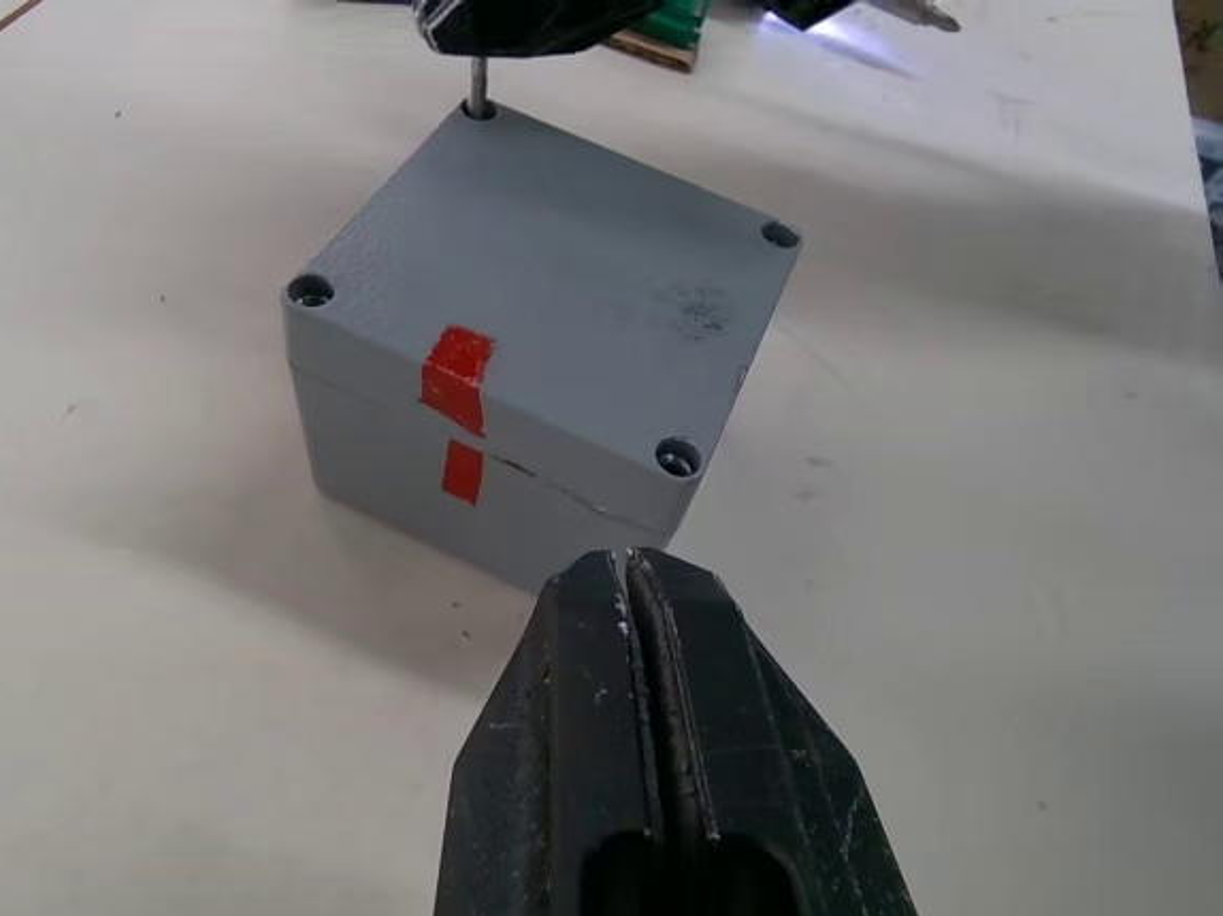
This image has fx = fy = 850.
What does the lid measure across (millimeters)?
~73 mm
